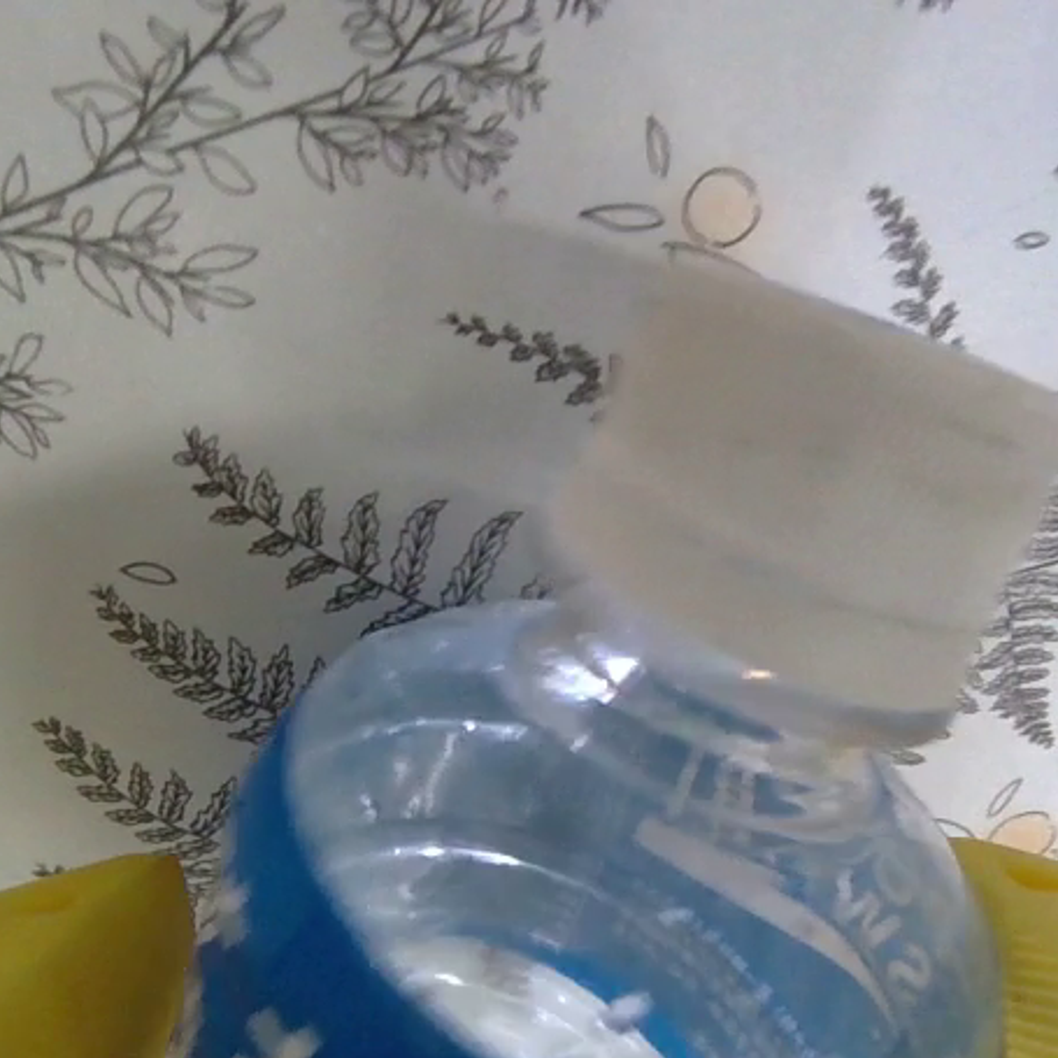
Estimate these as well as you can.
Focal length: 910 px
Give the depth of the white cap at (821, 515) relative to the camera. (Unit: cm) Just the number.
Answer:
9.3
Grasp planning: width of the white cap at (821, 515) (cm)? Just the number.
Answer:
3.8
